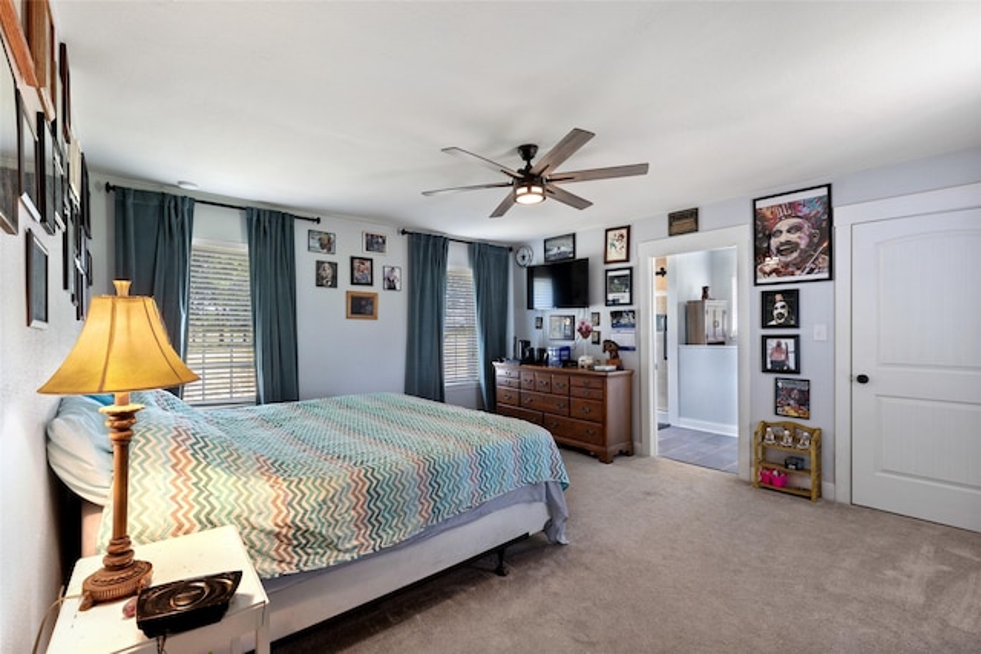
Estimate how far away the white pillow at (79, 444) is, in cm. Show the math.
Endpoints: (81, 396), (84, 501)
True size ≈ 35.4 cm
Size in the image = √((84 - 81)² + (501 - 396)²) = 105 px
Focal length ≈ 460 px
Distance from the camera = focal length · true size / size in the image = 460 · 35.4 / 105 = 155.1 cm
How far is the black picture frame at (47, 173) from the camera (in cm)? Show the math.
Endpoints: (44, 113), (49, 234)
True size ≈ 35.5 cm
Size in the image = √((49 - 44)² + (234 - 113)²) = 121 px
Distance from the camera = focal length · true size / size in the image = 460 · 35.5 / 121 = 135.0 cm
